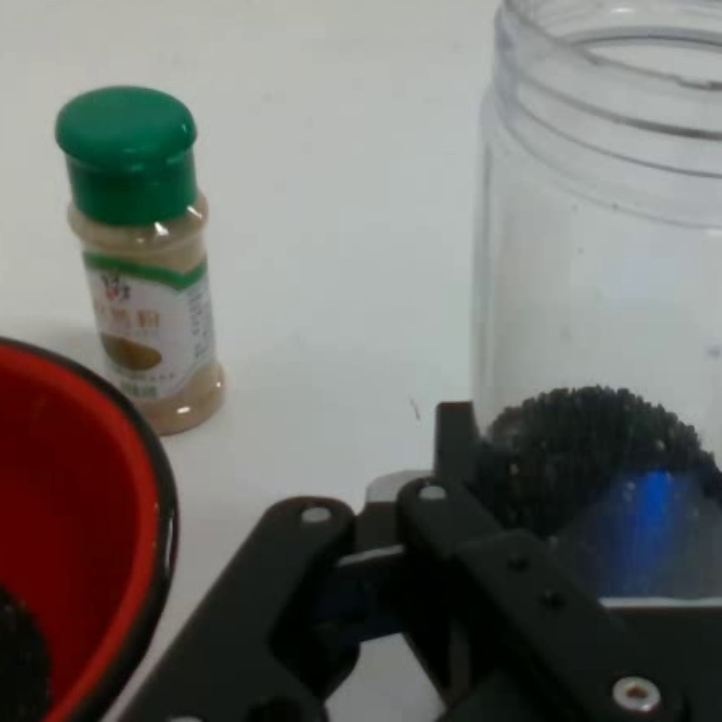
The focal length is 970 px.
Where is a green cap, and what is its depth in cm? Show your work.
Location: (129, 158)
Edge pixels: (125, 87), (125, 224)
Apparent size = 224 - 87 = 137 px
Actual size ~ 4.0 cm
Depth = focal length * actual size / apparent size = 970 * 4.0 / 137 = 28.3 cm
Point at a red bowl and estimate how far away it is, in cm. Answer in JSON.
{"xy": [49, 498], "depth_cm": 25.7}
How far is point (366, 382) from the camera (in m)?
0.350
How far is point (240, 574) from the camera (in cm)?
12.4
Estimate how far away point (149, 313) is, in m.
0.289
